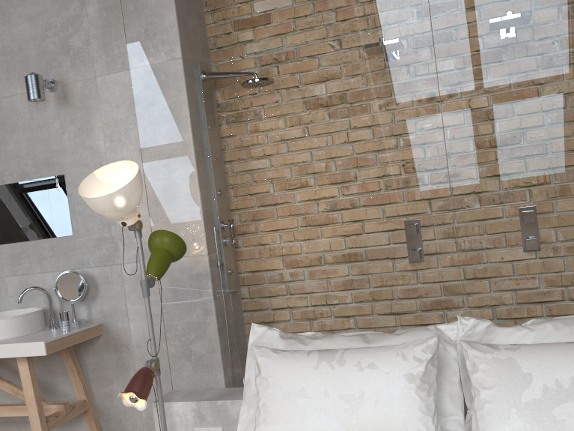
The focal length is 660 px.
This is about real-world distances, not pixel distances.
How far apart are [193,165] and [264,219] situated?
1.42 ft

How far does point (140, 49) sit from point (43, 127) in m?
1.25

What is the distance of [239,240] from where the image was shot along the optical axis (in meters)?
3.06

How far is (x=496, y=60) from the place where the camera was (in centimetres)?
271

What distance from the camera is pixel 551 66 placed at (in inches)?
105

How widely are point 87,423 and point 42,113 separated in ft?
6.39

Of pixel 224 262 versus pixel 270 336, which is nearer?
pixel 270 336

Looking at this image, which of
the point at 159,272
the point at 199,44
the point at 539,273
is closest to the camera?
the point at 539,273

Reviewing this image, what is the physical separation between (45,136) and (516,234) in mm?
2846

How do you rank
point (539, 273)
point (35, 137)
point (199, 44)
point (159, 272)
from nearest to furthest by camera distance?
point (539, 273), point (159, 272), point (199, 44), point (35, 137)

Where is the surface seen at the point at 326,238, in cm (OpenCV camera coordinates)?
(17, 10, 294)

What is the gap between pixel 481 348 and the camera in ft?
7.64

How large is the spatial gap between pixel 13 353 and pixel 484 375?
2.52m

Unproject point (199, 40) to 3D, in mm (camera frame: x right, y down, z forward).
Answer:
(-405, -803, 3084)

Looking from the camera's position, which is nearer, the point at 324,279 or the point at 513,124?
the point at 513,124

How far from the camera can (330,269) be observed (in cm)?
295

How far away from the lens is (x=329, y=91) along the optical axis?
291 centimetres

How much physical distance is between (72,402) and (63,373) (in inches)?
7.6

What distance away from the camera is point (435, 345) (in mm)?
2377

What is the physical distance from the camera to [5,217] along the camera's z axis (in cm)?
419

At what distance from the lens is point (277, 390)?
242 cm

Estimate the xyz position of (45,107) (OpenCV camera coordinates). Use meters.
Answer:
(-1.49, -0.67, 4.08)
